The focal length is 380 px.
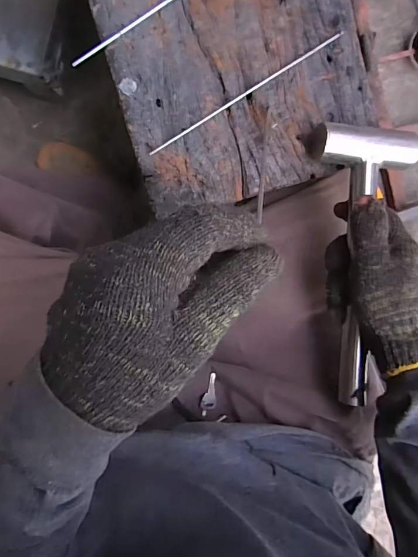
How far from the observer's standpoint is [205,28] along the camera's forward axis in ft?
1.15

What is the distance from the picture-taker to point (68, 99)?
2.212ft

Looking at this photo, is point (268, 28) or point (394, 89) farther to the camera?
point (394, 89)

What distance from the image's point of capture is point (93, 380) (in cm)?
17.7

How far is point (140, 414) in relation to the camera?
19.3cm

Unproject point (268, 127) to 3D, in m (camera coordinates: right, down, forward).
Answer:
(0.059, -0.152, 0.373)

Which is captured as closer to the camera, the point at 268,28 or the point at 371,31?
the point at 268,28

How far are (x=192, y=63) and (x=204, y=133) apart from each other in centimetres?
6.8

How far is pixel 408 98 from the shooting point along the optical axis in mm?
771

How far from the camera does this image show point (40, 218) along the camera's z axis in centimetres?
37.9

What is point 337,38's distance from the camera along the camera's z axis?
1.195ft

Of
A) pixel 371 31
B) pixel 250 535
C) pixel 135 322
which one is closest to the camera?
pixel 135 322

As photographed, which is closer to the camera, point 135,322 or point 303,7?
point 135,322

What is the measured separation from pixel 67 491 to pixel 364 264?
267 mm

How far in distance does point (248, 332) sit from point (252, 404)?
0.07 m

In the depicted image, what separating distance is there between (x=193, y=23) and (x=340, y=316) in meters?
0.32

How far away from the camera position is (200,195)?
378mm

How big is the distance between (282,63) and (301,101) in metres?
0.04

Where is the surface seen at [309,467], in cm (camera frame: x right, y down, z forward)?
(9.5, 17.7, 39.1)

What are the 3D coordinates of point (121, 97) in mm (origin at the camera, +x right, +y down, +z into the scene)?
(-85, -175, 351)

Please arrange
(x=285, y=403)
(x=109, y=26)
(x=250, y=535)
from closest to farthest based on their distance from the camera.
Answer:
(x=250, y=535) < (x=109, y=26) < (x=285, y=403)

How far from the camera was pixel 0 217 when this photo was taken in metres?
0.36

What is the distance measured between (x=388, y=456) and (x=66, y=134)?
2.303ft
